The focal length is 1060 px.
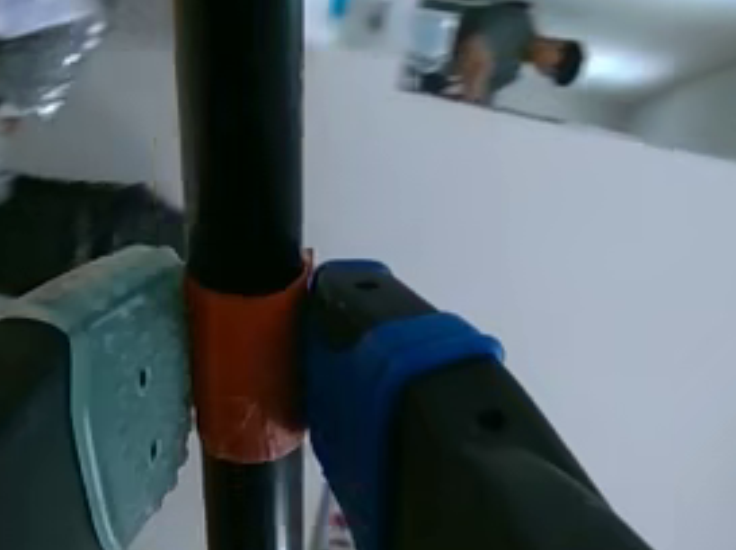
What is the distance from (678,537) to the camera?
2368 millimetres

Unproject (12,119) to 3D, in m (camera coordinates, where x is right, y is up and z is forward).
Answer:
(-0.670, 0.292, 1.963)

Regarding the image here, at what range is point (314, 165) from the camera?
2336 mm

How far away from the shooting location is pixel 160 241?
6.780 ft

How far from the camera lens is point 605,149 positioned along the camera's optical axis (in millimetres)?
2314

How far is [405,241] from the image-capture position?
7.697ft

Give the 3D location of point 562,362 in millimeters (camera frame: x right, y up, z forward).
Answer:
(428, -194, 2354)

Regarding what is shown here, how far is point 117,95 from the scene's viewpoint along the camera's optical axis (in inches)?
91.83

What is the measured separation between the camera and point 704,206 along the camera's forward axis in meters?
2.31

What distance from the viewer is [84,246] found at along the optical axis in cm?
202.2

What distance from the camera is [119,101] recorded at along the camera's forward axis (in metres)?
2.33
